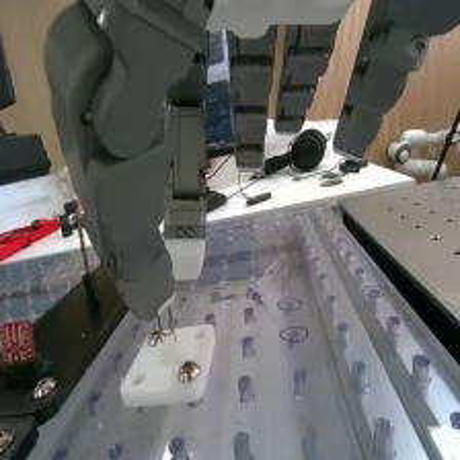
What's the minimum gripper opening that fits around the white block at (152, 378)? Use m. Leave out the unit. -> 0.039
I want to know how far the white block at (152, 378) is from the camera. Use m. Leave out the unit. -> 0.129
